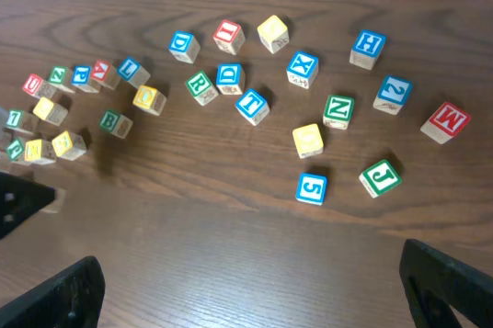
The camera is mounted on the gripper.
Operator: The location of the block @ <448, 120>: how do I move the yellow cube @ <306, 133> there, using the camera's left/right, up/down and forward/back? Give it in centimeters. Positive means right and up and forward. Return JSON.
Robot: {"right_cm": 14.6, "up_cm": 1.1, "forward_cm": -3.3}
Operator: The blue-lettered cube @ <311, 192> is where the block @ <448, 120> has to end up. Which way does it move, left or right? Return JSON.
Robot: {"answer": "left"}
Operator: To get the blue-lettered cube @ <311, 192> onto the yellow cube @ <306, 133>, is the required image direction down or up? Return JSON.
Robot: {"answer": "up"}
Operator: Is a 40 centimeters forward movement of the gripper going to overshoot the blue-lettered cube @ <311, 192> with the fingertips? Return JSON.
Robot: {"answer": true}
